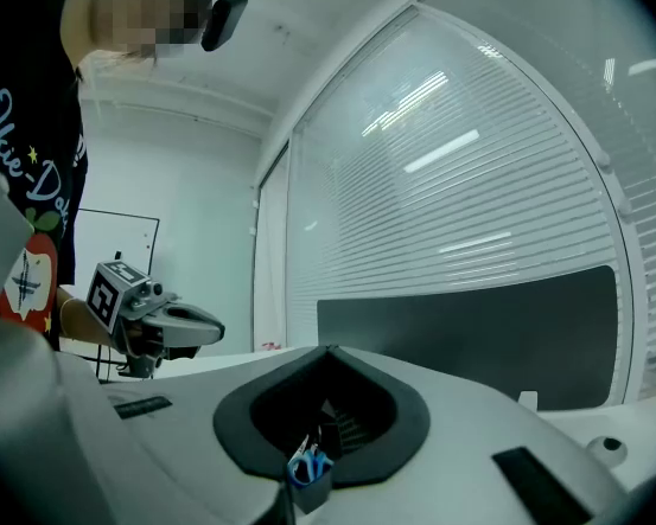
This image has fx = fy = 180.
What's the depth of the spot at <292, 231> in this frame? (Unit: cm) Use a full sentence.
The camera is separated from the spot at <292, 231> by 104.1 centimetres.
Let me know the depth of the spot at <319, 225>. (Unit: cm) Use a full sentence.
By my estimate, the spot at <319, 225> is 82.5 centimetres from the camera.
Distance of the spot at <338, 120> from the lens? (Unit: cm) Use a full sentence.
Seen from the camera, the spot at <338, 120> lies at a depth of 78.7 centimetres.
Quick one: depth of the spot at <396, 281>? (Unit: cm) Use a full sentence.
The spot at <396, 281> lies at roughly 48.2 centimetres from the camera.
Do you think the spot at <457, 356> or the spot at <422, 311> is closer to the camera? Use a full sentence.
Of the spot at <457, 356> and the spot at <422, 311>, the camera is closer to the spot at <457, 356>.
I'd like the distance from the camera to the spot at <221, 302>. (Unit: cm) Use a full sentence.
The depth of the spot at <221, 302> is 156.7 centimetres.
